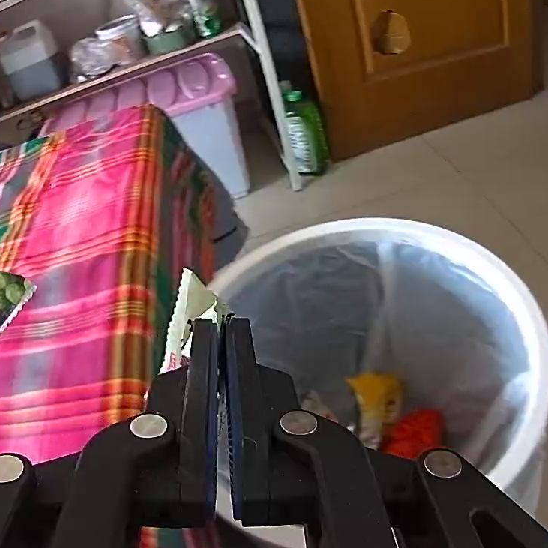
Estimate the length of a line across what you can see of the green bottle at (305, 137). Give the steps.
Actual size ≈ 22.7 cm
Edge pixels: (296, 91), (314, 175)
Apparent size = √((314 − 296)² + (175 − 91)²) = 86 px
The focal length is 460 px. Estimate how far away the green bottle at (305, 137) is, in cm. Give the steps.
Distance from the camera = focal length × actual size / apparent size = 460 × 22.7 / 86 = 121.4 cm
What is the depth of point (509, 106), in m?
1.240
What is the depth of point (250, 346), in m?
0.105
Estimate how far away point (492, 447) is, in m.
0.228
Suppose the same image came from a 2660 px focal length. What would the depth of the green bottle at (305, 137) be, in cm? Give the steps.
Distance from the camera = focal length × actual size / apparent size = 2660 × 22.7 / 86 = 702.1 cm
